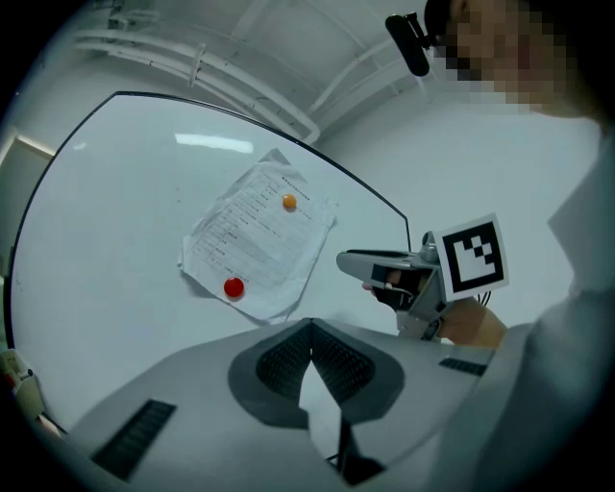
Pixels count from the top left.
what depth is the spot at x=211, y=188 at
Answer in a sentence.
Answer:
I'd say 8.4 inches.
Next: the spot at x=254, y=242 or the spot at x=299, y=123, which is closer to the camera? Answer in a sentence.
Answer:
The spot at x=254, y=242 is the nearer one.
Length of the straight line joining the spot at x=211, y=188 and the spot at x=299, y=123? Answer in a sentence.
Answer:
I'd say 63.5 inches.
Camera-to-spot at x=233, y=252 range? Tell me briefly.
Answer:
8.4 inches.
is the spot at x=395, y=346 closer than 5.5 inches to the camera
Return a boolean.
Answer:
True
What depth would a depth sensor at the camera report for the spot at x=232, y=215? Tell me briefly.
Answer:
Around 8.8 inches.
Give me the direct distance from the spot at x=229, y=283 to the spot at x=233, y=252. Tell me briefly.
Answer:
About 2.0 inches.
